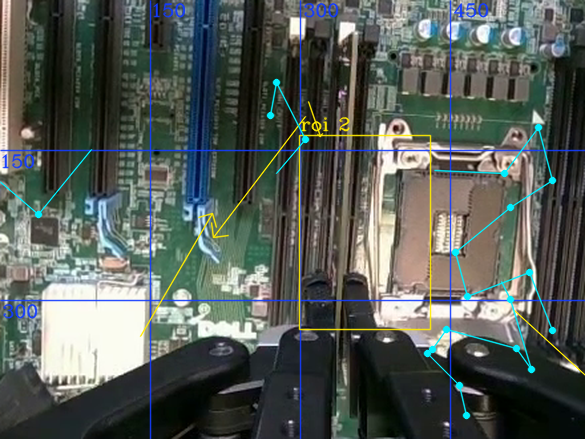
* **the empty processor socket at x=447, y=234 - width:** 5 cm
